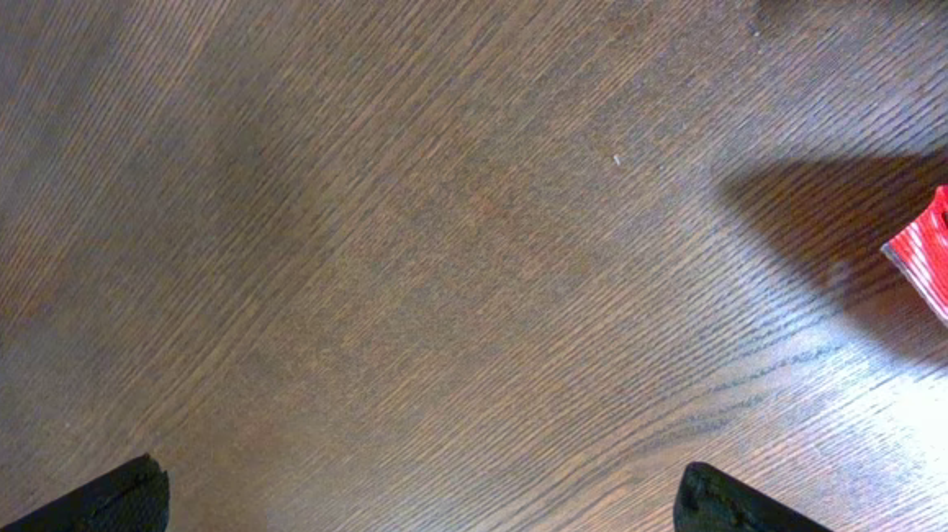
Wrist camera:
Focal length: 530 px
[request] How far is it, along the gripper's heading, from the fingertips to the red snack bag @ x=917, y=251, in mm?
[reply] Close to 74 mm.
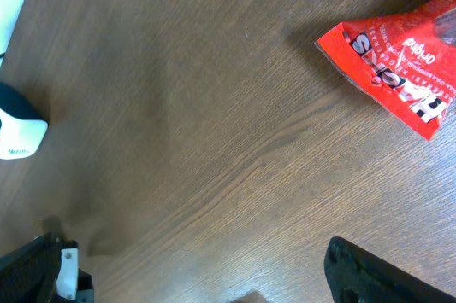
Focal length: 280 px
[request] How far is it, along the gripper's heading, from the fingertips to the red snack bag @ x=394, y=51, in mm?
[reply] Close to 150 mm.
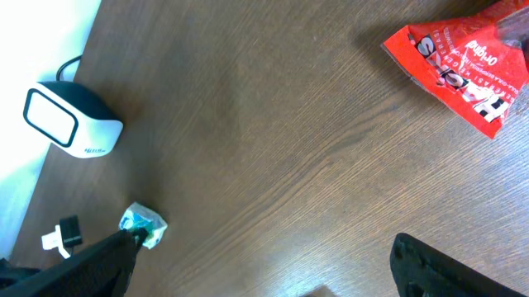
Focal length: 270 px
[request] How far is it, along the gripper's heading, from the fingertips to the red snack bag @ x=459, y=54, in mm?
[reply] Close to 149 mm.
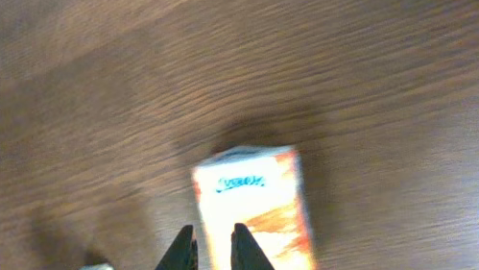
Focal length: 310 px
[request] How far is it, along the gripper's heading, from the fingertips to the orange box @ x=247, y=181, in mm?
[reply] Close to 59 mm.
